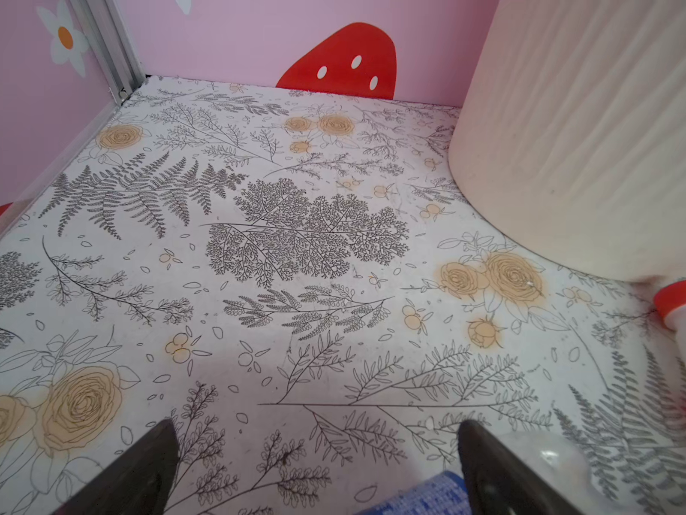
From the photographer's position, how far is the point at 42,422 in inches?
5.09

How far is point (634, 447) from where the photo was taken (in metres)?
0.161

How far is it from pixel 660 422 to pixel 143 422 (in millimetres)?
280

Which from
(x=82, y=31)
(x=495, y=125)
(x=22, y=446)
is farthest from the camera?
(x=82, y=31)

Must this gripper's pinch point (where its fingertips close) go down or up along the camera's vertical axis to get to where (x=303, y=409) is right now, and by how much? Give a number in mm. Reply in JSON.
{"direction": "down", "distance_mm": 21}

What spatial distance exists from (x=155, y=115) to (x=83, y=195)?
0.121m

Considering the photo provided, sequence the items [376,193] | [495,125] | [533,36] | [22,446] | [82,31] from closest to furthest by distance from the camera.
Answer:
[22,446]
[533,36]
[495,125]
[376,193]
[82,31]

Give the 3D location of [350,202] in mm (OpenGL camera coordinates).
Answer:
(5, 43, -249)

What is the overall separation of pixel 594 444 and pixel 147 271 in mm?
281

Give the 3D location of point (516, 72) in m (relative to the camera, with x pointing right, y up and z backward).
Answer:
(0.110, 0.110, -0.199)

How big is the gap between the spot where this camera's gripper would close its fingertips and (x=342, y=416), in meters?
0.064

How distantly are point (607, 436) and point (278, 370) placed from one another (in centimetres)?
18.2

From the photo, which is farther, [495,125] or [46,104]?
[46,104]

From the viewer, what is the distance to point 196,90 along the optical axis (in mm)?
333

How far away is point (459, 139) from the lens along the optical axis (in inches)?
10.68

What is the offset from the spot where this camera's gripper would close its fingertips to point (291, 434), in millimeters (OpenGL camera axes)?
(-18, -29, -51)

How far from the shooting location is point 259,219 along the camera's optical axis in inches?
8.88

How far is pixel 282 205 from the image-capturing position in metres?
0.238

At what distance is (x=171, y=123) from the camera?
0.291 m

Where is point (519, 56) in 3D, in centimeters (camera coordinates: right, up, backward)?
(10.9, 11.7, -19.6)

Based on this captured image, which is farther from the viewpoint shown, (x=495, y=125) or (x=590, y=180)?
(x=495, y=125)

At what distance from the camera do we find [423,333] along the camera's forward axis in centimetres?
18.5

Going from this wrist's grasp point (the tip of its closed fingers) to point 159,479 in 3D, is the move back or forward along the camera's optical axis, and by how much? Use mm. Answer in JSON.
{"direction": "back", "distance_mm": 17}

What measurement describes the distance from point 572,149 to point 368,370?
171 mm

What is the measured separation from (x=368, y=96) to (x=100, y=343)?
38.8 cm

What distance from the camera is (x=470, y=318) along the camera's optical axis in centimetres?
19.5

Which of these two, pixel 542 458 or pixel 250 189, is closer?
pixel 542 458
